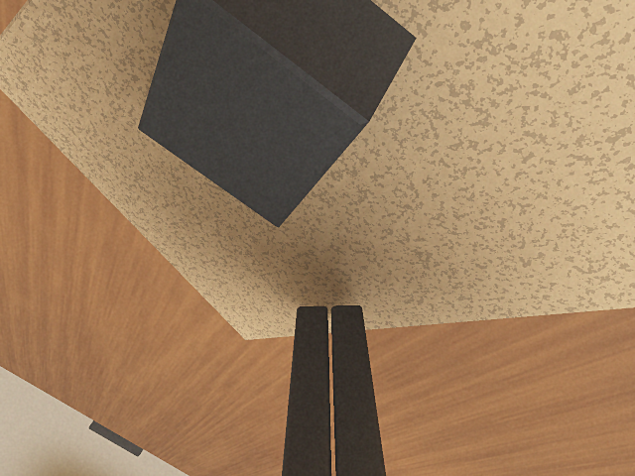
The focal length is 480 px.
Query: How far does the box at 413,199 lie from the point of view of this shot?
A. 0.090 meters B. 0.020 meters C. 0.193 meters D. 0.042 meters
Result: A. 0.090 meters
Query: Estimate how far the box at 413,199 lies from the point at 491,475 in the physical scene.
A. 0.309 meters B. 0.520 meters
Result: A. 0.309 meters
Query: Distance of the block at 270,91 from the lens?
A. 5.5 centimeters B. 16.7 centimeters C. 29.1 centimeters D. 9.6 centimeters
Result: A. 5.5 centimeters
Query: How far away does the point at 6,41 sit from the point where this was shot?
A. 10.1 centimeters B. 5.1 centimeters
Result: A. 10.1 centimeters
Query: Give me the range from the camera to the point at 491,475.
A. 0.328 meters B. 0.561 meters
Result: A. 0.328 meters
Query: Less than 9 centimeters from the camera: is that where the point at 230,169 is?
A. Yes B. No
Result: A. Yes
